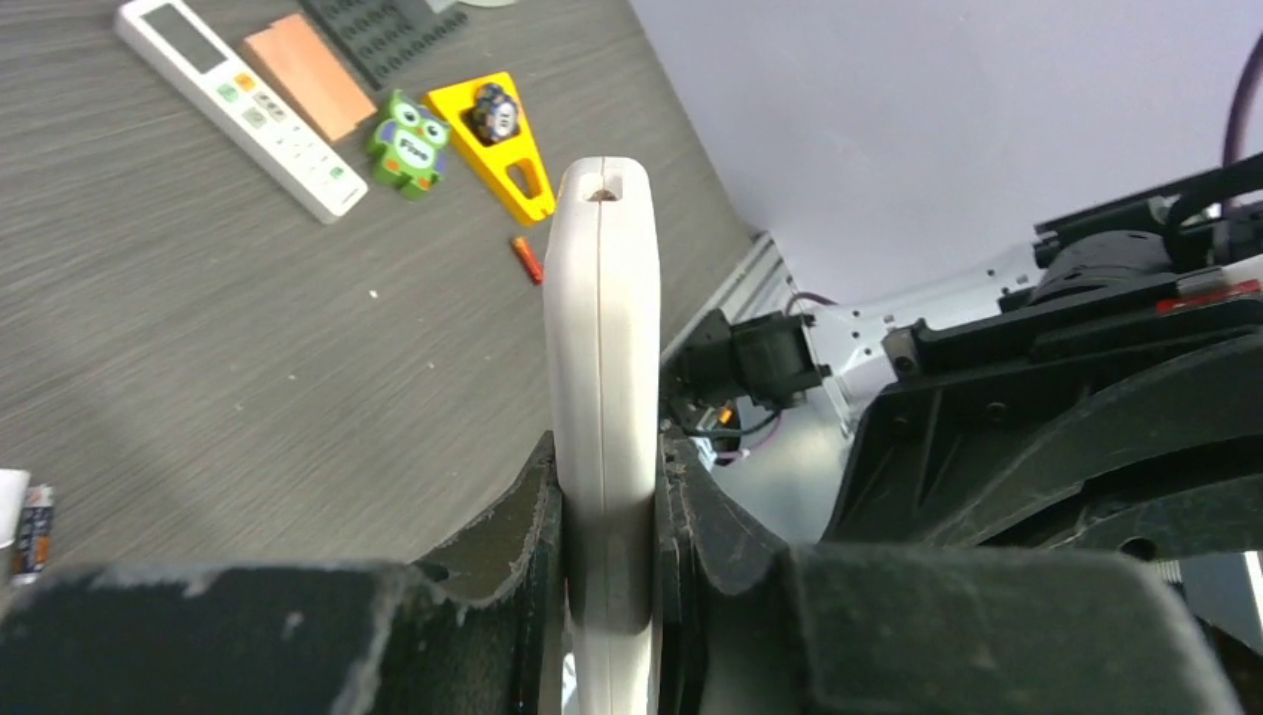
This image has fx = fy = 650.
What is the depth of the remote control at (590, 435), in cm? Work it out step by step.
Physical size ≈ 1.6 cm
Edge pixels: (554, 435), (657, 435)
Apparent size = 657 - 554 = 103 px
Depth = focal length · physical size / apparent size = 650 · 1.6 / 103 = 10.1 cm
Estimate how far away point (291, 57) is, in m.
0.415
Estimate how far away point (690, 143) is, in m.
0.798
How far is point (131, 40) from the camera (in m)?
0.356
